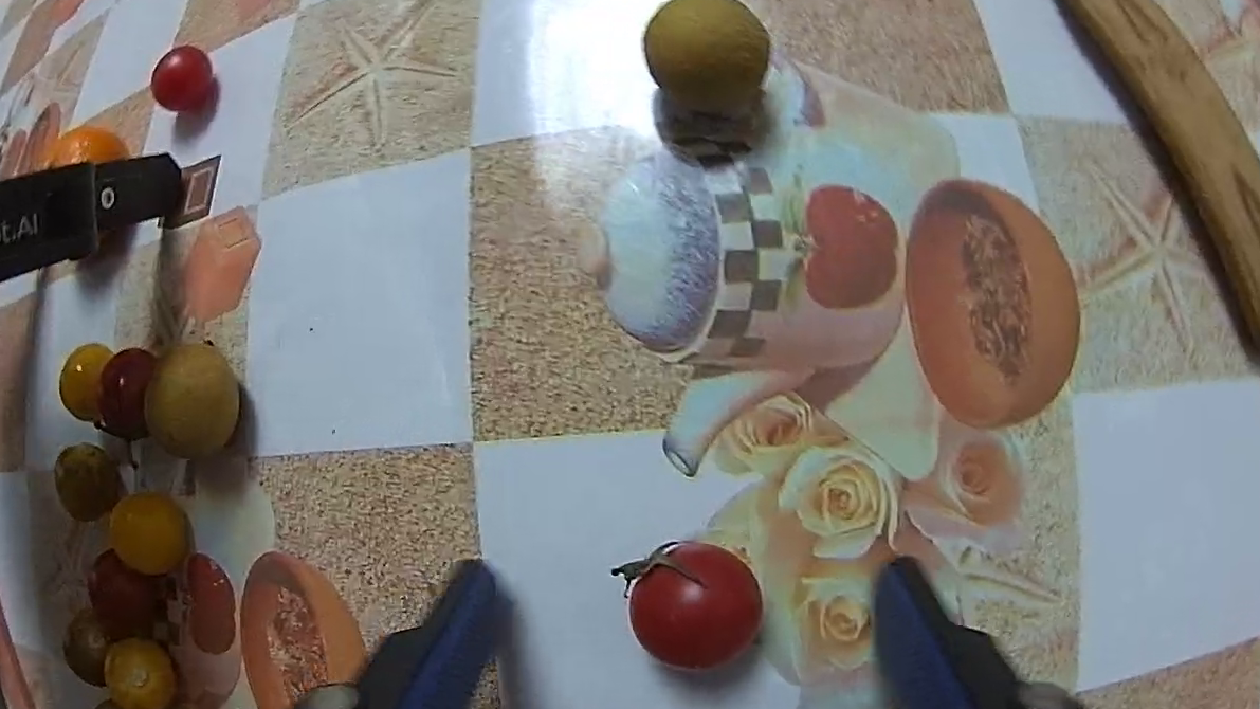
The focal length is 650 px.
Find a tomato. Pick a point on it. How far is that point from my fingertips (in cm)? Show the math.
Where the fingertips would meet: at (689, 583), depth ≈ 12.9 cm
Tomato: at (697, 610), depth ≈ 10.5 cm
Ahead = object depth - fingertip depth = 10.5 - 12.9 = -2.4 cm
Right of the fingertips ≈ 0.1 cm
Down from the fingertips ≈ -0.2 cm
Distance = √(ahead² + right² + down²) = √((-2.4)² + 0.1² + (-0.2)²) = 2.4 cm
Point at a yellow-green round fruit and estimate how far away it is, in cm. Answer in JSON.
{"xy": [709, 47], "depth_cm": 11.1}
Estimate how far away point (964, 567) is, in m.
0.120
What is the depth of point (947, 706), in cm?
8.0
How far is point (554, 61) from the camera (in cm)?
13.6
